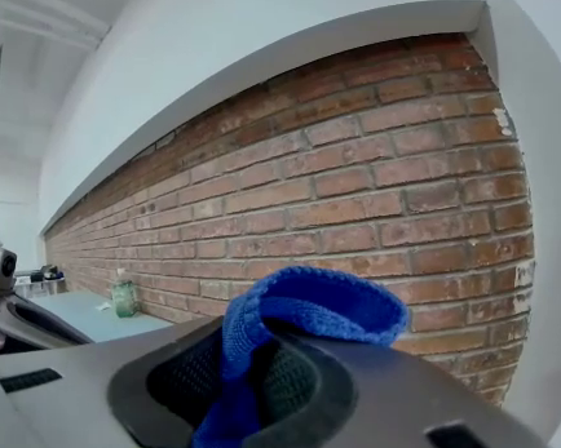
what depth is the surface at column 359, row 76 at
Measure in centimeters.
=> 39.1 cm
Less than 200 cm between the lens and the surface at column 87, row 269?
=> Yes
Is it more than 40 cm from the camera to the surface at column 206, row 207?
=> Yes
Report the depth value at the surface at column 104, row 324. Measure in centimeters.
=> 50.3 cm
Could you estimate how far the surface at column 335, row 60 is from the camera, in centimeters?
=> 40.6 cm
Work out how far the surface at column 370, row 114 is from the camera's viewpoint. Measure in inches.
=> 15.4 in
